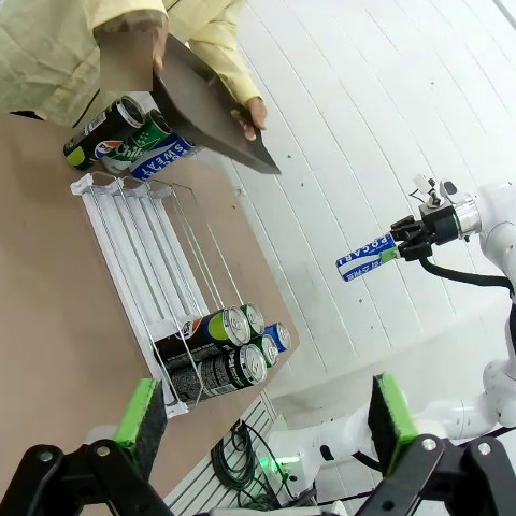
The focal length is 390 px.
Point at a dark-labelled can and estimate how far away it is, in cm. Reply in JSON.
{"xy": [238, 370], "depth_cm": 49.0}
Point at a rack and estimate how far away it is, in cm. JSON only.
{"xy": [166, 284], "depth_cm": 66.3}
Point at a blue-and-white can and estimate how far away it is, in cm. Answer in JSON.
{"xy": [367, 258], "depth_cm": 75.5}
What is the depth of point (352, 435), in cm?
88.8
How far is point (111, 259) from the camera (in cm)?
56.4
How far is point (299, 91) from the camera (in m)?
1.916
